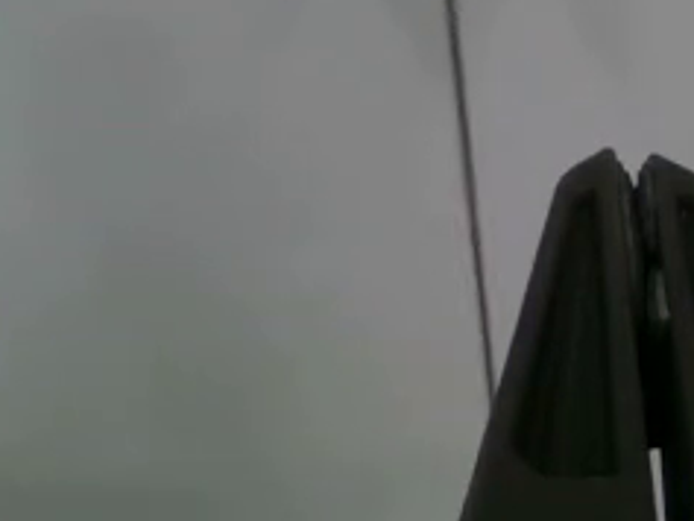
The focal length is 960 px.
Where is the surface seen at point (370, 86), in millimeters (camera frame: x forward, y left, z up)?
(438, -12, 78)

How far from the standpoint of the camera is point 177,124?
1.548 ft

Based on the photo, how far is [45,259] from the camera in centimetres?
54.7

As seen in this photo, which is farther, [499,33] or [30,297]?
[30,297]

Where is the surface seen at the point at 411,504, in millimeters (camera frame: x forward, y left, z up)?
(665, -47, -168)

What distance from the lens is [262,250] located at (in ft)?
1.708

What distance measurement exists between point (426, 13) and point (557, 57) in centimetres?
5.9

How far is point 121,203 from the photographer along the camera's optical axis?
51.2 centimetres

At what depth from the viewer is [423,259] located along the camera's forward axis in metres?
0.503

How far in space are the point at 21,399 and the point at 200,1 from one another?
31.4 cm

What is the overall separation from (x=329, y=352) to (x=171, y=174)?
14.3 centimetres

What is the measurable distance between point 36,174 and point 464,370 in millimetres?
247

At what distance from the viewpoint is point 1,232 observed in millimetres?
539

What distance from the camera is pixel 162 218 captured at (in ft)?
1.687

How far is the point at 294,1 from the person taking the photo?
414 millimetres

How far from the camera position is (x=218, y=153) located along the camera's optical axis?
48.0 cm

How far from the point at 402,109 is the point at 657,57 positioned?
0.122 meters

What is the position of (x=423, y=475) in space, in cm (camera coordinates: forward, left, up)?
(64.3, -5.3, -14.3)

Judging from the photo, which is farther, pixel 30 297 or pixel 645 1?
pixel 30 297

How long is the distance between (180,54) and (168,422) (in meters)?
0.266
